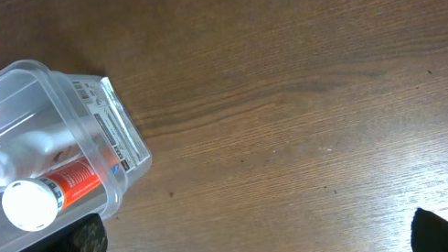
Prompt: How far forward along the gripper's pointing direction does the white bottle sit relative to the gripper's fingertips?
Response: 0.124 m

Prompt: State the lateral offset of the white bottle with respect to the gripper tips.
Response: 0.157 m left

